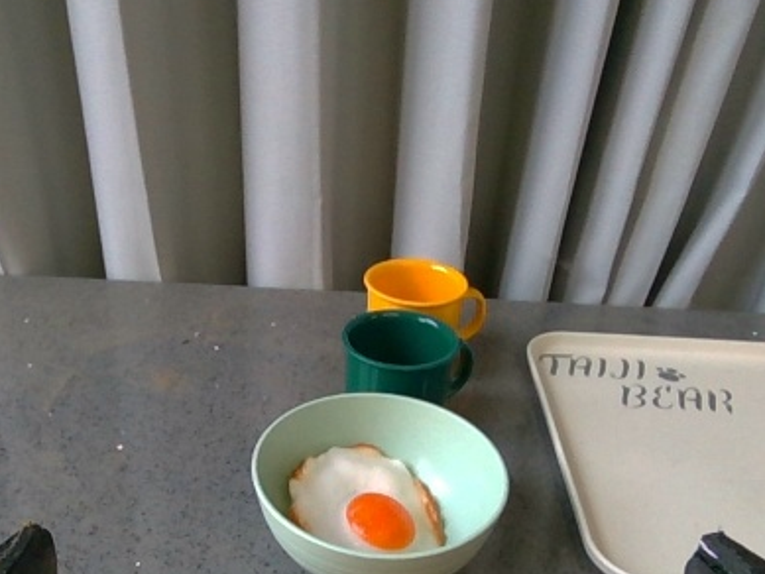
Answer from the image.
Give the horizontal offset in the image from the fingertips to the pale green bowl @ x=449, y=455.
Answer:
right: 78 mm
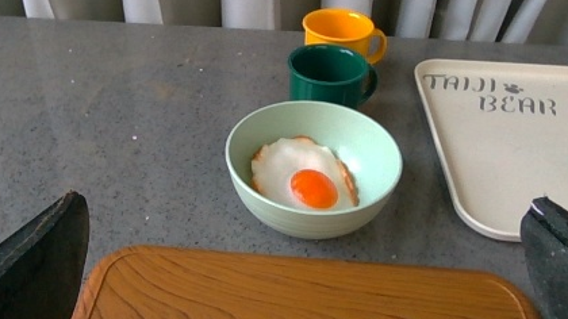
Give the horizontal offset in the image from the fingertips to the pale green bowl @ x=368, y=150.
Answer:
right: 84 mm
